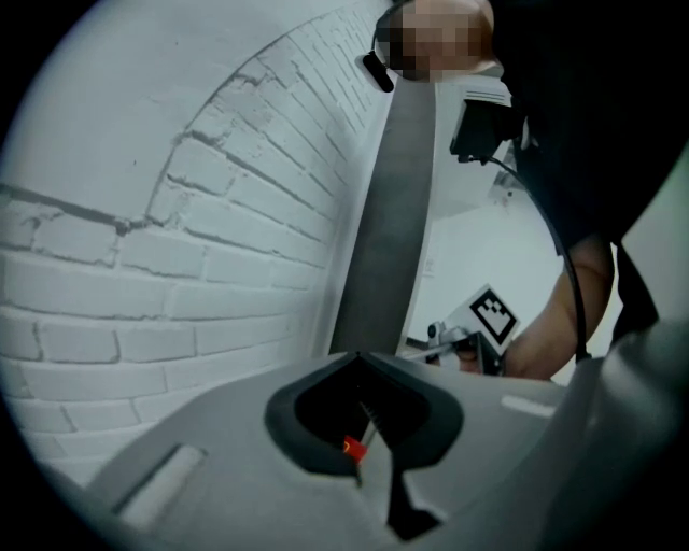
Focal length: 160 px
depth of the spot at (432, 301) relative to the spot at (214, 224), how much more
A) 489.4 cm B) 896.9 cm C) 267.0 cm
Answer: C
Seen from the camera, which is farther off, the spot at (458, 340) or the grey pillar near (393, 214)?
A) the spot at (458, 340) B) the grey pillar near (393, 214)
Answer: B
Which of the spot at (439, 203) and the spot at (224, 270) is at the front, depth-wise?
A) the spot at (439, 203) B) the spot at (224, 270)
Answer: B
Next: the spot at (368, 214) or the spot at (416, 271), which is closer to the camera?
A) the spot at (416, 271) B) the spot at (368, 214)
Answer: A
